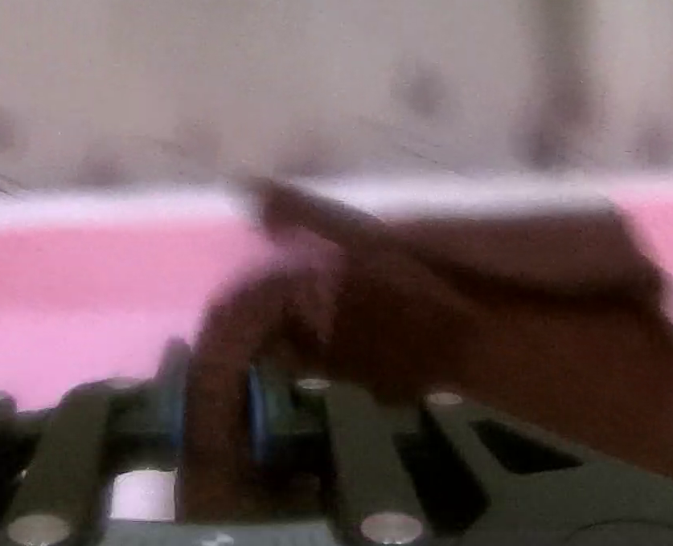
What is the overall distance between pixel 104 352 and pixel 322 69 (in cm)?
36.5

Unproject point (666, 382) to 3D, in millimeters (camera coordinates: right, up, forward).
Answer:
(231, -80, 366)

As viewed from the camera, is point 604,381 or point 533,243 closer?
point 604,381

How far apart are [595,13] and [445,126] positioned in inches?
8.64

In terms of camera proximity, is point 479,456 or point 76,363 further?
point 76,363

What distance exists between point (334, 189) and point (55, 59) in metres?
0.351

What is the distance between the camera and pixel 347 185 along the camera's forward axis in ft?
2.243

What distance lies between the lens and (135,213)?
0.641m

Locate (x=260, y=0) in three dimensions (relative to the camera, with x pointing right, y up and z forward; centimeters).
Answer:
(-7.1, 27.6, 55.9)

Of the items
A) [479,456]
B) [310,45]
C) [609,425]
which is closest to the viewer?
[479,456]

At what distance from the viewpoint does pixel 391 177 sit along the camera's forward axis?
684mm

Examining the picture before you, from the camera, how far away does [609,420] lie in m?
0.342

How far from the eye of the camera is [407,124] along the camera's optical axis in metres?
0.650

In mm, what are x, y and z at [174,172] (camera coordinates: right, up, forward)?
(-184, 115, 660)

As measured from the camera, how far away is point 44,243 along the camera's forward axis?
1.915 ft

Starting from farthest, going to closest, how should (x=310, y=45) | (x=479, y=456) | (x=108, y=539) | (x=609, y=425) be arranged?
(x=310, y=45)
(x=609, y=425)
(x=479, y=456)
(x=108, y=539)

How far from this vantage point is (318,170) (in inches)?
26.44

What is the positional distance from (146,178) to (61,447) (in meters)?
0.634

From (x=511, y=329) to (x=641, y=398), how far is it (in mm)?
111

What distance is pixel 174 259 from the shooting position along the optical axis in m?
0.559

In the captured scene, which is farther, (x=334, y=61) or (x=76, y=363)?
(x=334, y=61)

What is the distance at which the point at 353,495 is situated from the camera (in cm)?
7.0

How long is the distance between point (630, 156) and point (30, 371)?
2.264 feet
